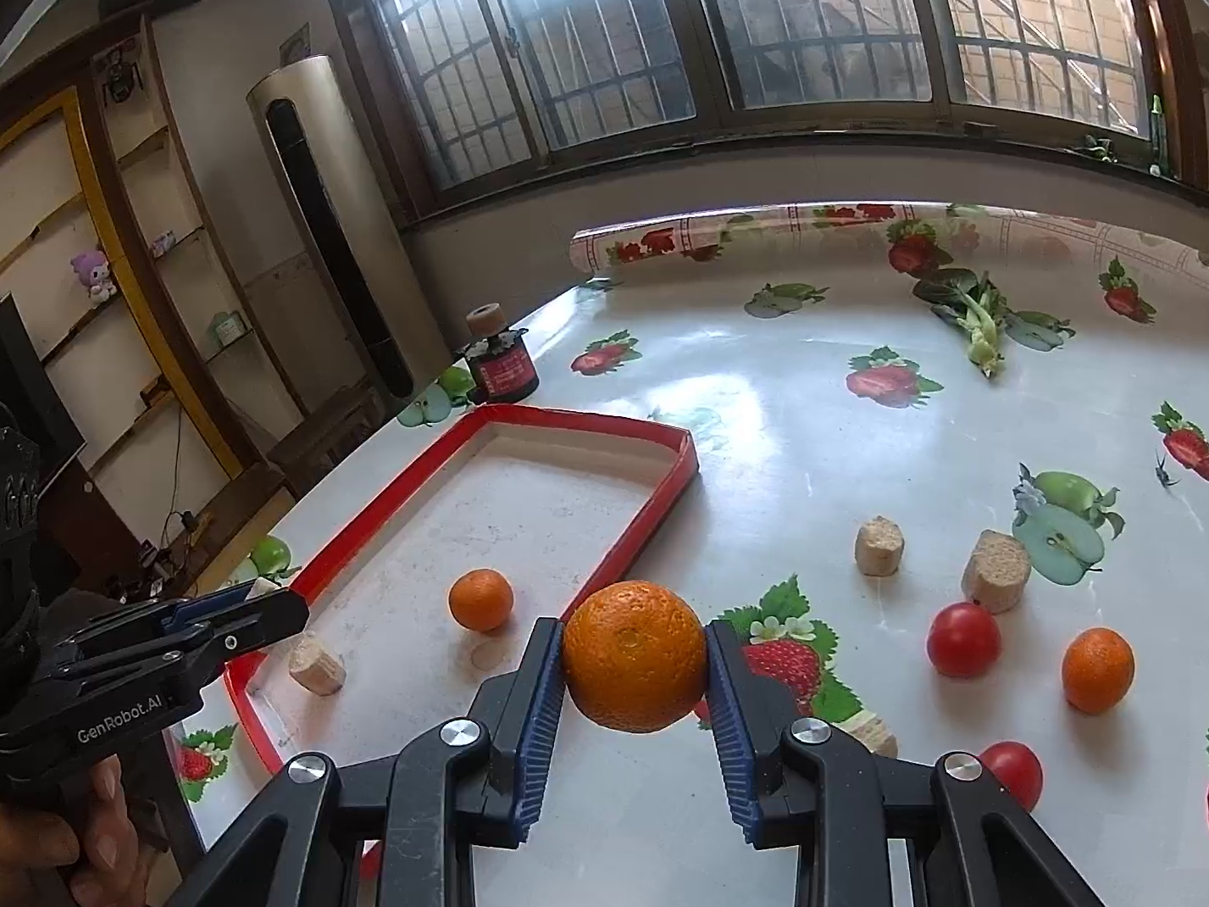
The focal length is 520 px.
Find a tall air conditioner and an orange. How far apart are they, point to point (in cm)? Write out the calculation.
Tall air conditioner: pixel (303, 119), depth ~ 119.3 cm
Orange: pixel (633, 651), depth ~ 10.2 cm
Gap across the image ~ 178.7 cm
Depth gap = 119.3 - 10.2 = 109.1 cm
Straight-line distance = sqrt(gap across the image**2 + depth gap**2) = sqrt(178.7**2 + 109.1**2) = 209.4 cm
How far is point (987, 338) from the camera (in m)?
0.327
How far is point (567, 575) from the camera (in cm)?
29.0
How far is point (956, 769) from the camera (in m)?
0.063
